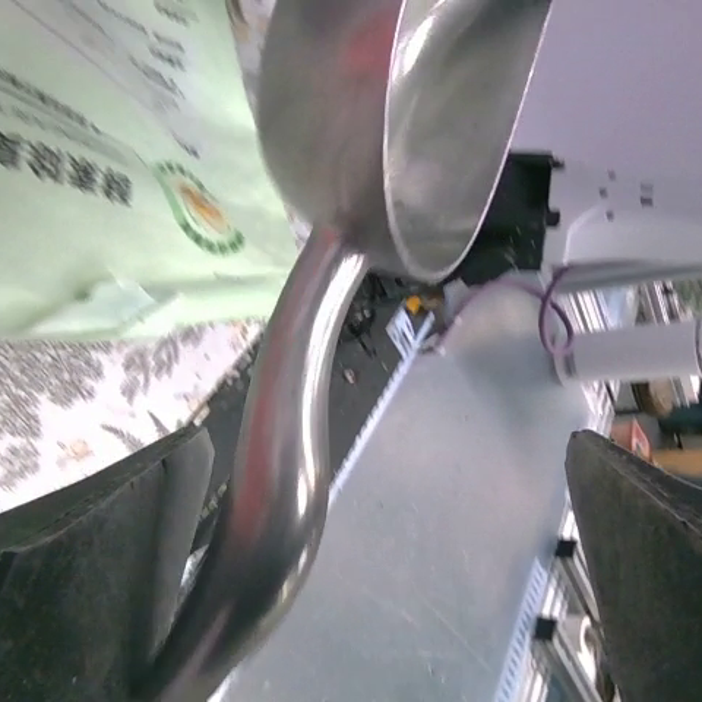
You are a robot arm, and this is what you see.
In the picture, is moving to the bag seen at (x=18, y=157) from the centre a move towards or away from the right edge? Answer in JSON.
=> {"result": "away from"}
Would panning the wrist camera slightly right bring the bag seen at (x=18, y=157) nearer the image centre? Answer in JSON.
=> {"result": "no"}
